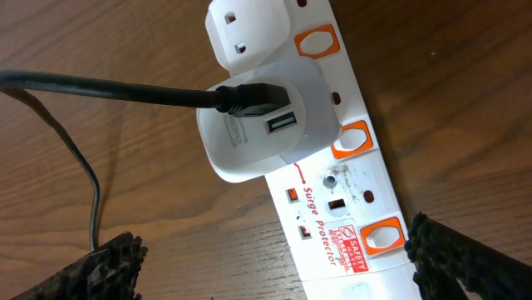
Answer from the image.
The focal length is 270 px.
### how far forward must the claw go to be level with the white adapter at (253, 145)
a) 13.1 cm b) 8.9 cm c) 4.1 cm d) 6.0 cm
c)

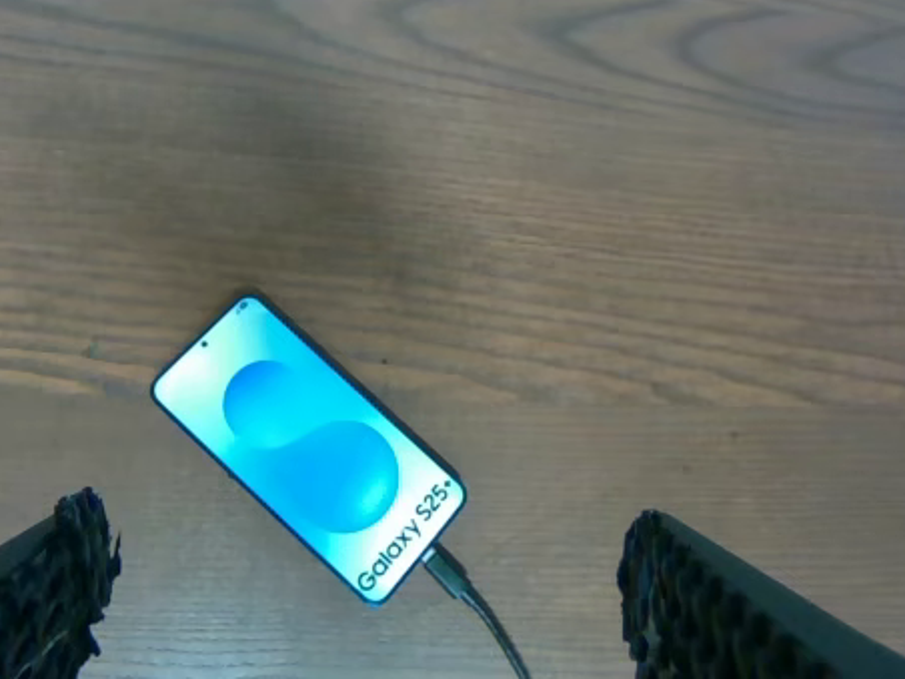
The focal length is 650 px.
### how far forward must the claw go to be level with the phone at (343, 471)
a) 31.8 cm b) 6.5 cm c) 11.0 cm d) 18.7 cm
d)

